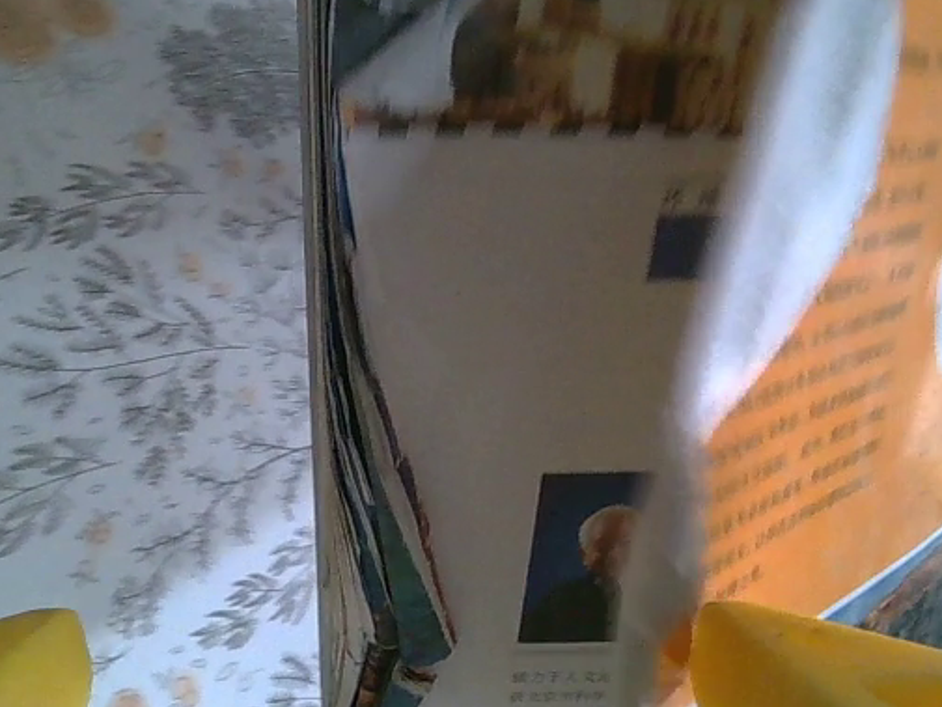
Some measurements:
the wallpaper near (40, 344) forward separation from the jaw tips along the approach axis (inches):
7.5
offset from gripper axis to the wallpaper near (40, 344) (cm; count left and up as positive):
+13.4, -4.2
